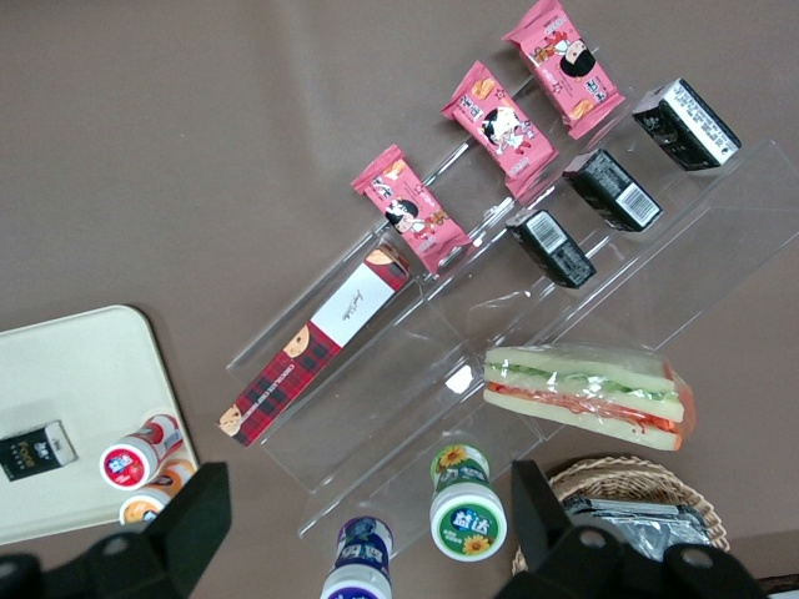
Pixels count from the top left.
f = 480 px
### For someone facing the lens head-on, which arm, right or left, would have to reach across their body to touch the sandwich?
Right.

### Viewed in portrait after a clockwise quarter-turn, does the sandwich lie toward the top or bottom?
Bottom.

